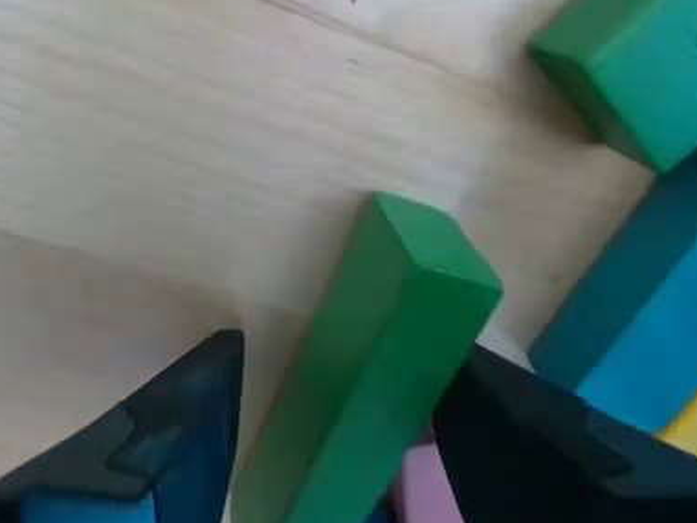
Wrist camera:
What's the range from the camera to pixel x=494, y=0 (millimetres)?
87 millimetres
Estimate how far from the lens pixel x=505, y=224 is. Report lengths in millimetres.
107 millimetres
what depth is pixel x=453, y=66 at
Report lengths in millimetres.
91 millimetres
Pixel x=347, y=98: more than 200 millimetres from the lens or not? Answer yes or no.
no
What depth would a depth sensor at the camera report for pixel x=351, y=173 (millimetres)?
96 millimetres
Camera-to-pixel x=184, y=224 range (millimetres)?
95 millimetres
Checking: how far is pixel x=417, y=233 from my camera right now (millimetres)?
87 millimetres
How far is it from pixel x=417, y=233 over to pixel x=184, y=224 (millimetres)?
37 millimetres
